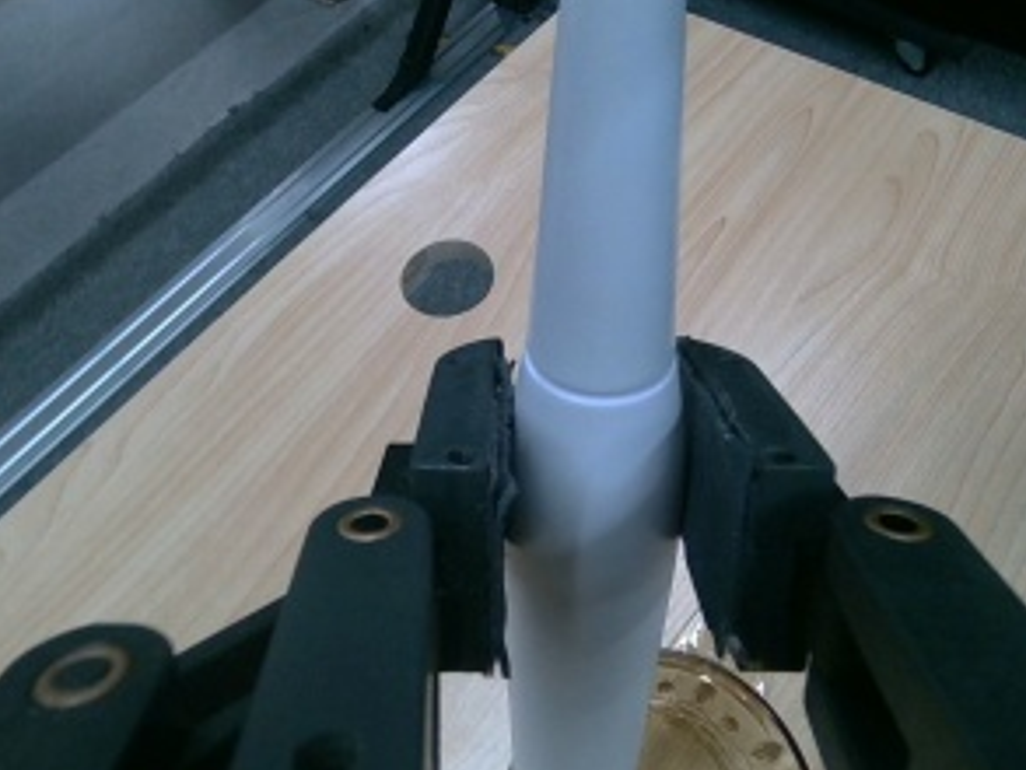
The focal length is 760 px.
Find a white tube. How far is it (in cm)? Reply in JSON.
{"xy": [590, 558], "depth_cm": 9.6}
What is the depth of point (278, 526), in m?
0.339
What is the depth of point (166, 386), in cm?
38.2
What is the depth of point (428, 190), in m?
0.430
